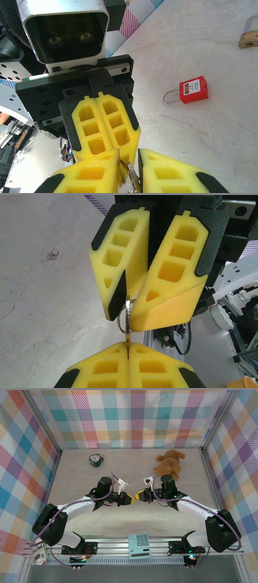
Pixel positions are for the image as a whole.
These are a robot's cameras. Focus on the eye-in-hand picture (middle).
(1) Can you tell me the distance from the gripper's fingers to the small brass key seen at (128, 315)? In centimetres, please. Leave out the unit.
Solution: 2.7
